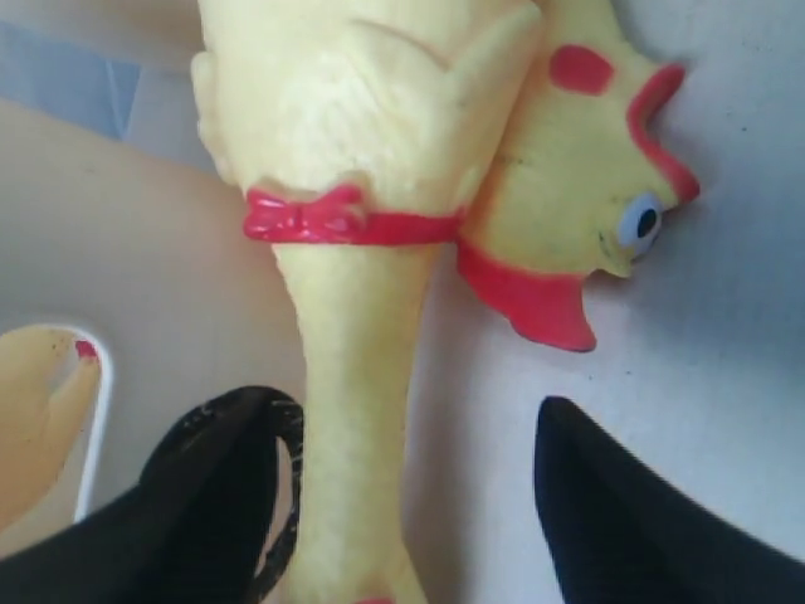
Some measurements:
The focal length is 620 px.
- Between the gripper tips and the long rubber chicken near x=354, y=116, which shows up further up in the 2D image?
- The long rubber chicken near x=354, y=116.
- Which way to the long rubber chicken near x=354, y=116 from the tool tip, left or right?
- Left.
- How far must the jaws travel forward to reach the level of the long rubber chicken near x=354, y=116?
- 26 mm.
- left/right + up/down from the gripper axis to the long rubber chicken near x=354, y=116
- Left 11 mm; up 58 mm.
